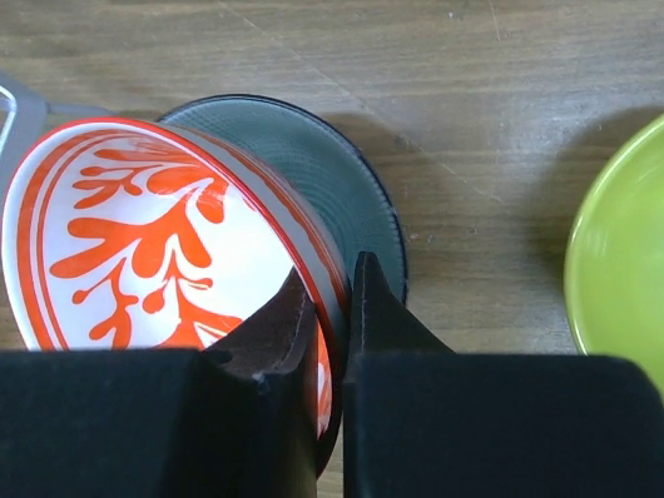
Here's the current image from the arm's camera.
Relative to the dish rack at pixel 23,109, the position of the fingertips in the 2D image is lower.
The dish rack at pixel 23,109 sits 13 centimeters from the gripper's fingertips.
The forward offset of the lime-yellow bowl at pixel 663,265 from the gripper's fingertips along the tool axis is 1 centimeter.
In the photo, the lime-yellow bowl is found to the right of the gripper.
